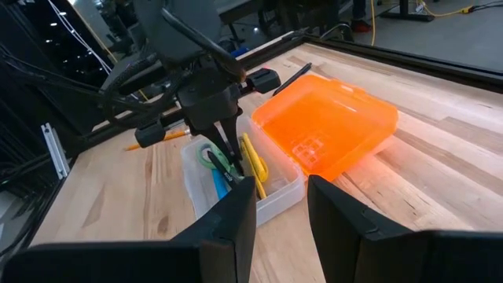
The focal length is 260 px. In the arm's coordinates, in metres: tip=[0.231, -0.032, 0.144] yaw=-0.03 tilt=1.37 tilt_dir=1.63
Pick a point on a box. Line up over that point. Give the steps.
Box: at (274, 200)
Spot straight below the gripper: below the picture
Error right in the picture ≈ -0.039 m
Error up in the picture ≈ 0.113 m
Picture right, in the arm's axes = (cos(yaw), sin(yaw)) = (cos(-0.03), sin(-0.03)) = (1.000, -0.030)
Picture up, in the arm's axes = (-sin(yaw), cos(yaw)) = (0.030, 1.000)
Move = error right · picture right + error up · picture up = -0.039 · (1.000, -0.030) + 0.113 · (0.030, 1.000) = (-0.036, 0.114) m
Target = tip + move = (0.231, -0.032) + (-0.036, 0.114) = (0.195, 0.082) m
Distance to move = √((-0.036)² + 0.114²) = 0.120 m
Lined up to begin with (within 0.02 m)? 0.120 ≥ 0.02, so no
